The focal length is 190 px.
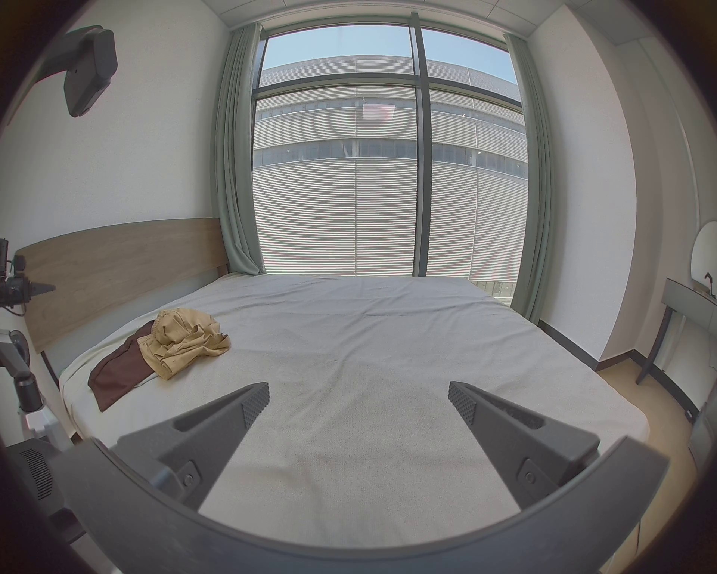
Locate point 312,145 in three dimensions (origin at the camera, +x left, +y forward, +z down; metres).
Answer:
(0.361, 1.302, -1.112)

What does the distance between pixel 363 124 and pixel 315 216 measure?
0.855 meters

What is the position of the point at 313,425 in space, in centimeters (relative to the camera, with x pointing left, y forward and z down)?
(8.8, 32.9, 27.4)

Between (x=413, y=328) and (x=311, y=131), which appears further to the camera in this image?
(x=311, y=131)

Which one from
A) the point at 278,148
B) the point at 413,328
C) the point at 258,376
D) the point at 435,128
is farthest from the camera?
the point at 278,148

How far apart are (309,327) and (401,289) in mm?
631

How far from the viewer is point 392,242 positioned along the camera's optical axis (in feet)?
5.039

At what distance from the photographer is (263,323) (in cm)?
71.6

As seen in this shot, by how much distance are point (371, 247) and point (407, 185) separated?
0.579 m

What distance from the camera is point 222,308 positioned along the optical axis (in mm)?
820

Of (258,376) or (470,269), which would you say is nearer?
(258,376)

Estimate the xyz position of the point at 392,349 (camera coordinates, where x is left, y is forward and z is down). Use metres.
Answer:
(-0.107, 0.577, 0.192)

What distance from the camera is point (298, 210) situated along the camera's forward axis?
1445 millimetres

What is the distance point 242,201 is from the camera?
1.281 meters

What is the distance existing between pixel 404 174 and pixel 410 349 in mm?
1368

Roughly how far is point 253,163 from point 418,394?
185.6 cm

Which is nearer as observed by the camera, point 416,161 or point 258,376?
point 258,376

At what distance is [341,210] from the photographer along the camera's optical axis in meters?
1.459

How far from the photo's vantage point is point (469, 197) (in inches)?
51.21

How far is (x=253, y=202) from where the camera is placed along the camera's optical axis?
131.4 centimetres

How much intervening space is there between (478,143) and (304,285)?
1.742 meters

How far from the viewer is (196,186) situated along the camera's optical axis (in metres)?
1.117

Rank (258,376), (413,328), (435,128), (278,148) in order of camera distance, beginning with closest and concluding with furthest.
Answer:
(258,376) < (413,328) < (435,128) < (278,148)
